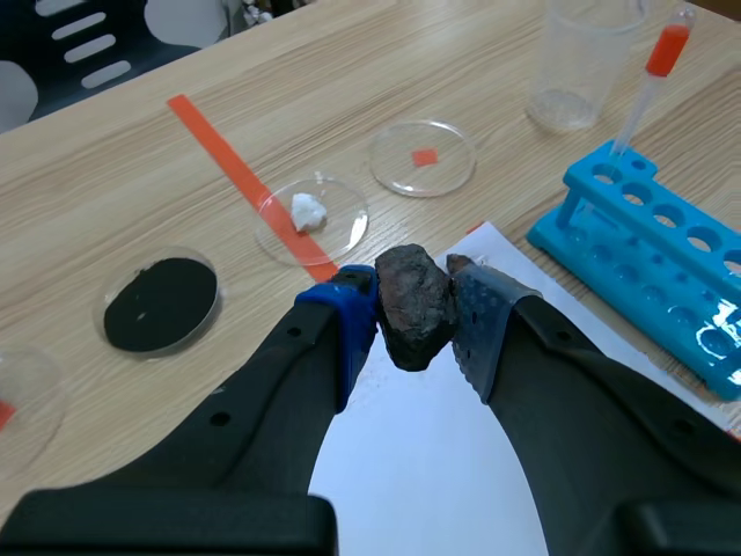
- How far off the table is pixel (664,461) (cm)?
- 21.1 cm.
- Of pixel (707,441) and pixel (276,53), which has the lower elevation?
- Pixel (276,53).
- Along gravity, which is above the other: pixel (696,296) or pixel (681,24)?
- Pixel (681,24).
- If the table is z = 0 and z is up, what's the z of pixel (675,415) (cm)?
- 20.6 cm.
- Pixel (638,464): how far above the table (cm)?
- 20.6 cm.
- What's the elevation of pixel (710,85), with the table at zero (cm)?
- 0.0 cm.
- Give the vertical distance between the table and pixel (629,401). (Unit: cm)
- 20.6 cm.
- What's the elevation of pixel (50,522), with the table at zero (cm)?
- 21.9 cm.
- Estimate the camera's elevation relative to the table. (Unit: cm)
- 27.9 cm.
